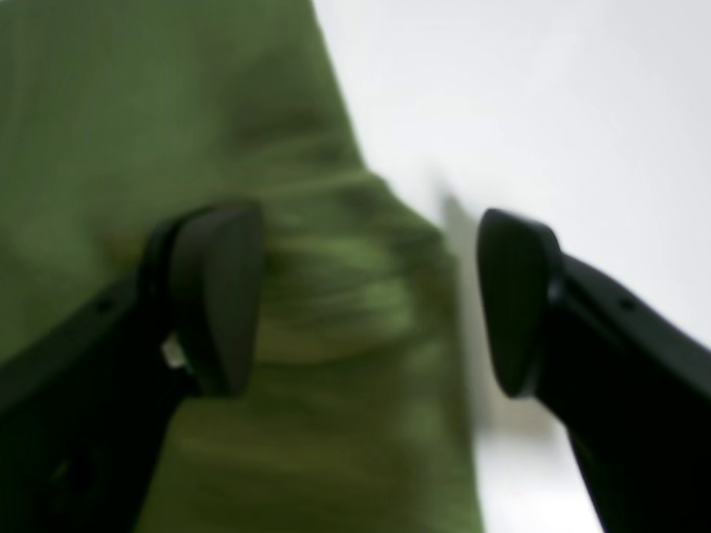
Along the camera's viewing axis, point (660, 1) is 155 mm out.
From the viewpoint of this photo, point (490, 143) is 158 mm away.
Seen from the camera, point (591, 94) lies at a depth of 154 mm.
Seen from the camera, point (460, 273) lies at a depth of 137 mm.
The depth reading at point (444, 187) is 158 mm.
